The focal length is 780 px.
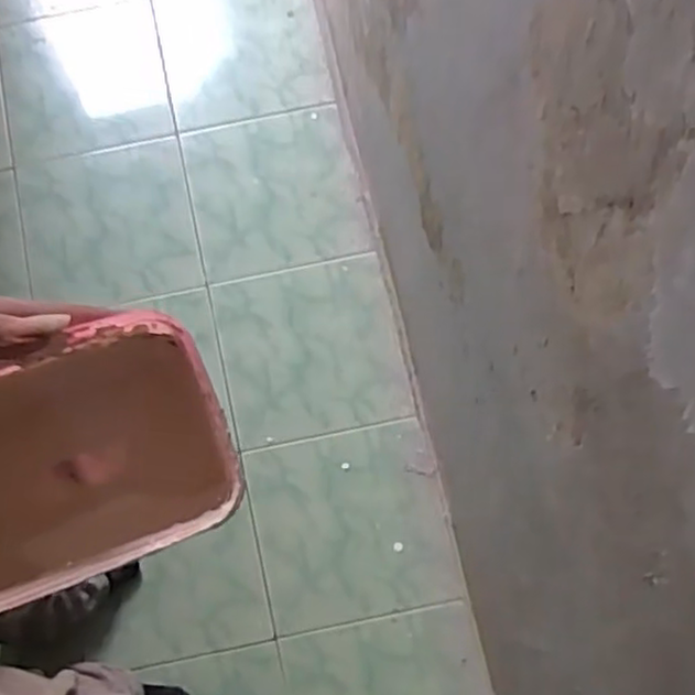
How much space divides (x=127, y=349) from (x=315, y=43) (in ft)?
3.83

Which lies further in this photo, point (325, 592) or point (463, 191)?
point (325, 592)

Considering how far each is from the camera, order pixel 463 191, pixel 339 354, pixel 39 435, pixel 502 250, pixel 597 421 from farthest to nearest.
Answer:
pixel 339 354 → pixel 463 191 → pixel 502 250 → pixel 597 421 → pixel 39 435

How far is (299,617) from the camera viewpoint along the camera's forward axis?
1.17 meters

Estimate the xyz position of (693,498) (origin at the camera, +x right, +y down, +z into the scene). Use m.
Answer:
(0.213, 0.095, 0.496)

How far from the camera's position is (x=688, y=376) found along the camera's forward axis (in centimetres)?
48.2

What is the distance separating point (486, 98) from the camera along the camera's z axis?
75.7 cm

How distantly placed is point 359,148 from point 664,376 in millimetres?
979

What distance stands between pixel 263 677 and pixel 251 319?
0.57 metres

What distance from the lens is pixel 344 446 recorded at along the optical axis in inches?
49.48

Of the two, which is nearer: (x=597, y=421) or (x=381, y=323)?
(x=597, y=421)

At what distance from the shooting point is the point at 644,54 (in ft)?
1.53

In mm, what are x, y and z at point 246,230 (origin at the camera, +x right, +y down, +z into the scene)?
(-175, -196, 1348)

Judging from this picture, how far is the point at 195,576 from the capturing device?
3.860 ft

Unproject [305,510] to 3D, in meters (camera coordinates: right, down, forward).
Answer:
(-0.067, 0.261, 1.226)

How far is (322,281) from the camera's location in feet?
4.42

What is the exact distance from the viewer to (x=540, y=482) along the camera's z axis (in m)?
0.76

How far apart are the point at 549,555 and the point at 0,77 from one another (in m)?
1.25

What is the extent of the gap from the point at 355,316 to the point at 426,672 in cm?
58.0

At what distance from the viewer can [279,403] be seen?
1272 millimetres

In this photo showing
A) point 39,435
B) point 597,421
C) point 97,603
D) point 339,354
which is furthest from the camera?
point 339,354

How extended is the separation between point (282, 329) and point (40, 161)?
0.53 metres

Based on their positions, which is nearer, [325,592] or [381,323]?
[325,592]
